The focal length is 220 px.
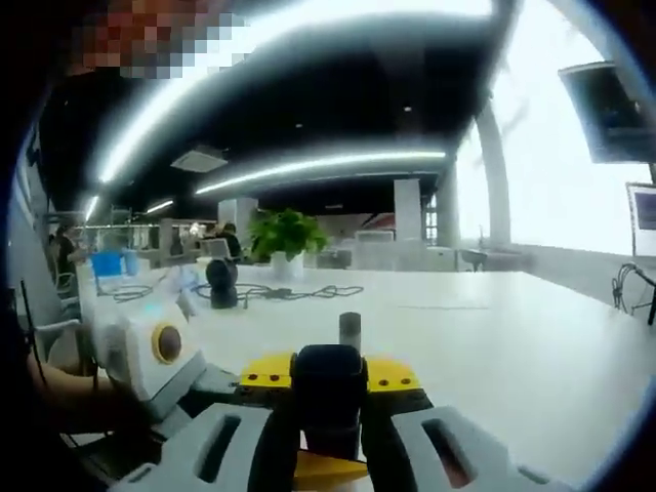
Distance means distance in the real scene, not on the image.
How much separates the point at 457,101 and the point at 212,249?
4.29m

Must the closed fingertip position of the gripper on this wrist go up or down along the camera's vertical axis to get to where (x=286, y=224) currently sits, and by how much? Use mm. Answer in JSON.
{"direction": "up", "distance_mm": 174}

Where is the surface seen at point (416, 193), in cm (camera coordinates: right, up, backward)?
(195.2, 151.8, -505.6)

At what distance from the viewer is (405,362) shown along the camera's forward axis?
0.28 metres

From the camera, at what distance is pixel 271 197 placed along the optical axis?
5.07 m

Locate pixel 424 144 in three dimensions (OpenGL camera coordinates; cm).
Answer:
(157.4, 200.9, -338.5)

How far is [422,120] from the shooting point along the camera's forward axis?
2.64 m

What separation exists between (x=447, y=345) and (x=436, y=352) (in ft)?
0.10

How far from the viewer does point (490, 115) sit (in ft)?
5.62

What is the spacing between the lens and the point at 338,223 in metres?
5.19

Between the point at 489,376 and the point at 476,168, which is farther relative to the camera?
the point at 476,168

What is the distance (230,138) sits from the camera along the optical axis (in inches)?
111.27

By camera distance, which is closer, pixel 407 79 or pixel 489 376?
pixel 489 376

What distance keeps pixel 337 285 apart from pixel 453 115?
10.275 ft

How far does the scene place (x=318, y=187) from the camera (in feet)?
16.79

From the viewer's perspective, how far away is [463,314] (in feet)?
1.48

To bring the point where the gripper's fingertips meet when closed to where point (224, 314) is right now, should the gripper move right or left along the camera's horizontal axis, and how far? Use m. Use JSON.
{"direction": "left", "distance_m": 0.301}

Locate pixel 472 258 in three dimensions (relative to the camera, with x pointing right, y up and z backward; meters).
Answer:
(1.364, -0.052, -1.926)

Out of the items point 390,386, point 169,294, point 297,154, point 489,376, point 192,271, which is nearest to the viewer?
point 390,386

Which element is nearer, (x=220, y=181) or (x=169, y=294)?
(x=169, y=294)

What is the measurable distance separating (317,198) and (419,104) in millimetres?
3392

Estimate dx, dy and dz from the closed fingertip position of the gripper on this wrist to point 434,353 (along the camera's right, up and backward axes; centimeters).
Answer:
(14.1, -10.4, -17.0)

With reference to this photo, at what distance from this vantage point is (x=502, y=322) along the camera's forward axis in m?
0.36

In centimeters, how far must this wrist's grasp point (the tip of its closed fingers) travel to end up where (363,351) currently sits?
22.8

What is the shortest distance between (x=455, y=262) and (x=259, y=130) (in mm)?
3368

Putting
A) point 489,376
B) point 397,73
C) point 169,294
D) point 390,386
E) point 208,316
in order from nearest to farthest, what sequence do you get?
point 390,386 < point 489,376 < point 208,316 < point 169,294 < point 397,73

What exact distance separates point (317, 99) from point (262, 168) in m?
2.27
